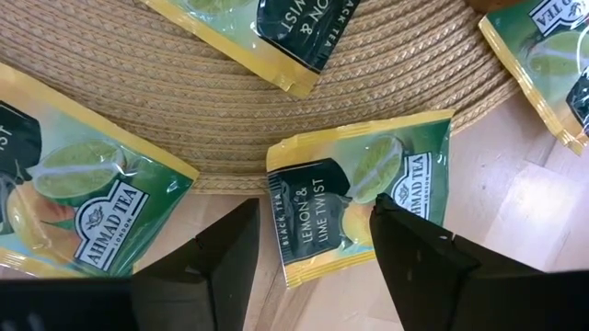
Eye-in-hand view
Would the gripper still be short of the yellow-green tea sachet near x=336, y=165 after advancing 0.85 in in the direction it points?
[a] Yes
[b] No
b
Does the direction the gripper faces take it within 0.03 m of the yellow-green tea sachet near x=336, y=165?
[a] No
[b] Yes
b
